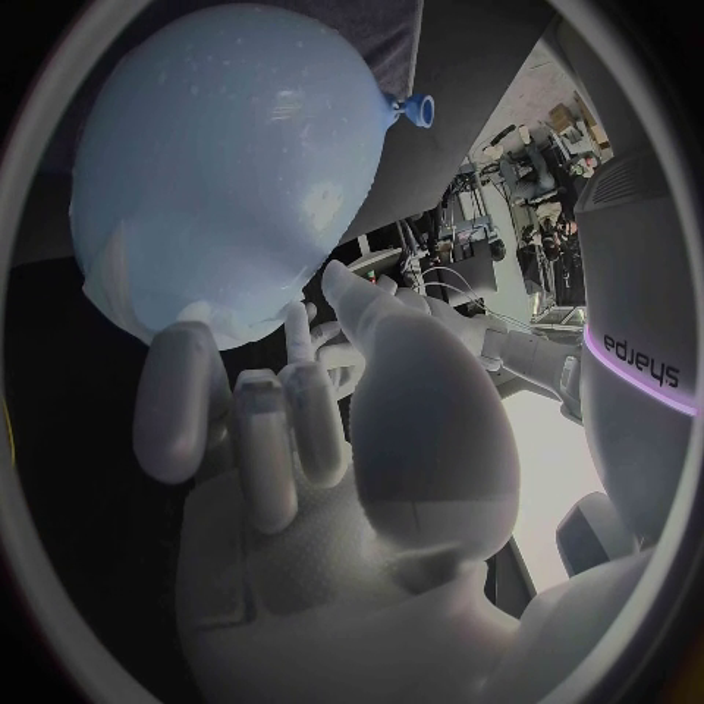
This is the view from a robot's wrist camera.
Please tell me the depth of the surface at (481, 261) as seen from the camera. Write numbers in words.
One hundred twenty-one centimetres
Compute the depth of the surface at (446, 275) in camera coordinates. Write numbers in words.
One hundred twenty-five centimetres
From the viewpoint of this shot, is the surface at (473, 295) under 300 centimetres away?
Yes
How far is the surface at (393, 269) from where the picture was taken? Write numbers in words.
One hundred ninety-seven centimetres
